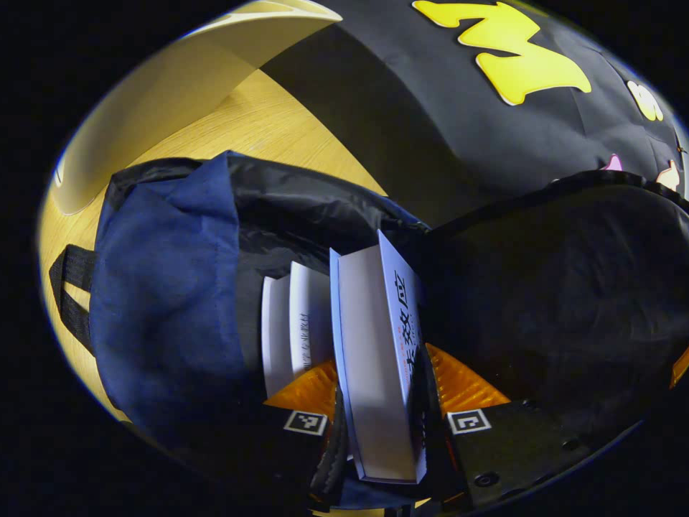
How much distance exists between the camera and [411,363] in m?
0.103

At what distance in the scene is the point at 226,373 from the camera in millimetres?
117

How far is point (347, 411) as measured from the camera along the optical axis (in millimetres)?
87

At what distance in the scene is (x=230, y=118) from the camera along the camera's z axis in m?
0.203

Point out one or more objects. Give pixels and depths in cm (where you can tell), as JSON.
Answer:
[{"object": "blue cover", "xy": [372, 337], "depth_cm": 10.2}, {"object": "open blue schoolbag", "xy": [164, 287]}]

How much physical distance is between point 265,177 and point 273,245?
64mm

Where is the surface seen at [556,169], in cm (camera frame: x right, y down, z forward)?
(42.9, -22.4, 28.1)

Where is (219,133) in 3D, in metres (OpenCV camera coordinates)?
(-0.148, -0.154, 0.187)

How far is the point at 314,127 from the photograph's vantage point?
35.8 cm

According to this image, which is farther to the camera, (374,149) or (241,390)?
(374,149)

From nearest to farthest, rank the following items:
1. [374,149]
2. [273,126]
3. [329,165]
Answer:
[273,126] → [329,165] → [374,149]

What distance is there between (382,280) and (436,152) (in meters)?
0.388

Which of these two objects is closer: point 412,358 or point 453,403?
point 453,403

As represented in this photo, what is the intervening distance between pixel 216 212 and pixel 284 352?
110mm

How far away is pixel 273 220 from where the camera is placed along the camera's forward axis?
0.169 meters

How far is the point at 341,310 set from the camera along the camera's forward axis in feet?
0.388

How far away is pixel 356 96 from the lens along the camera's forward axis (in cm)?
31.3

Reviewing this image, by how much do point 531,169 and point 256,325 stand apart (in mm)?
536
